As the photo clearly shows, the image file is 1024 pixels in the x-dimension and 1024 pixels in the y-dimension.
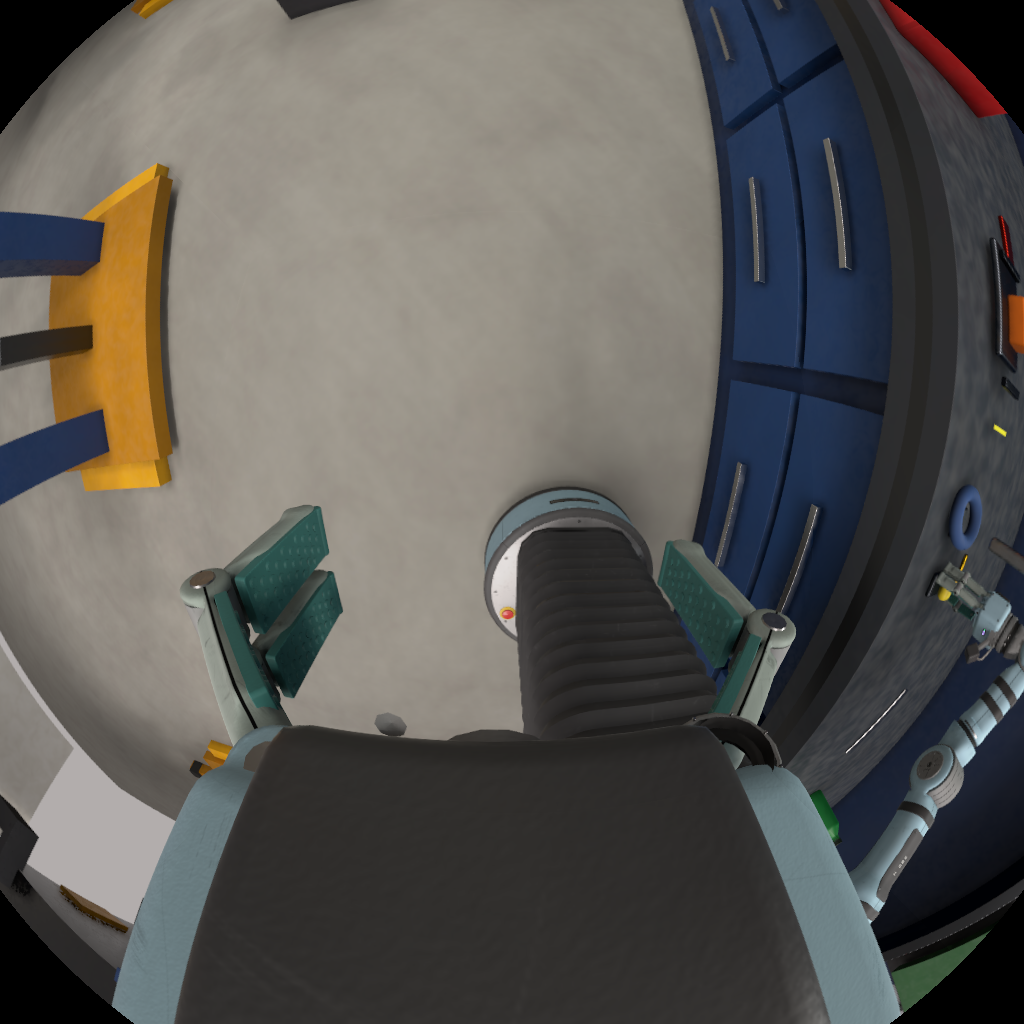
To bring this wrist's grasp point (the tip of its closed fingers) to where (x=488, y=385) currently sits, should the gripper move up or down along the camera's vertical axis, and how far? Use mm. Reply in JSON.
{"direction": "up", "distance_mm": 387}

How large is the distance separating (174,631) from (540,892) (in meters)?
2.398

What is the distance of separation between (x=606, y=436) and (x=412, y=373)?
2.027ft

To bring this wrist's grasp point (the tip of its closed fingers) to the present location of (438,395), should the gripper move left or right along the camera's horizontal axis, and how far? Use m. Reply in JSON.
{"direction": "left", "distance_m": 0.211}

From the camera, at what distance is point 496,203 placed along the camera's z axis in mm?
858

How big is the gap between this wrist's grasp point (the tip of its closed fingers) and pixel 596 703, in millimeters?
446

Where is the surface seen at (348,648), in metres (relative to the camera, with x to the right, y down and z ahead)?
(-0.690, 0.576, 1.450)

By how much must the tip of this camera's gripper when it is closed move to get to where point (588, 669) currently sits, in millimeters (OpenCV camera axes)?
(121, 219, 406)

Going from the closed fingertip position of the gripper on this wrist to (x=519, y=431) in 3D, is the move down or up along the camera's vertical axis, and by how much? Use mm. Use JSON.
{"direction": "up", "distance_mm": 260}

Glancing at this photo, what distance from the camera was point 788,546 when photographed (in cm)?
73.8

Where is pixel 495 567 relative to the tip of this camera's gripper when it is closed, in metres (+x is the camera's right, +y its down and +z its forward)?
(-0.040, 0.133, 0.903)

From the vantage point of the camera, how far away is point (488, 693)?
61.78 inches

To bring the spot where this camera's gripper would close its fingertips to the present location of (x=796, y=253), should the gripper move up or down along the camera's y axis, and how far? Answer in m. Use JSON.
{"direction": "up", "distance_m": 0.617}

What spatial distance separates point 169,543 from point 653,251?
7.206ft

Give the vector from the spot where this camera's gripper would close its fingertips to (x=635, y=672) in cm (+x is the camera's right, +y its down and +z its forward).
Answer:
(19.5, 22.8, 40.1)

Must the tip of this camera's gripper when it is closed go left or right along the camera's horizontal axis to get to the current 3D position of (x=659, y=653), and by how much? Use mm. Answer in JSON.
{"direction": "right", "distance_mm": 247}

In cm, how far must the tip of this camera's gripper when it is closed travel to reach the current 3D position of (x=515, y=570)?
91.9

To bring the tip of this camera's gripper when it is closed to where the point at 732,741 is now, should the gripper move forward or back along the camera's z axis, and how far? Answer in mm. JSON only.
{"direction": "back", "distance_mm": 91}

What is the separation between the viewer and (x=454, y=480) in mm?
1187

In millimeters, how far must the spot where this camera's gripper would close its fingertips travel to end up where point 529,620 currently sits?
628
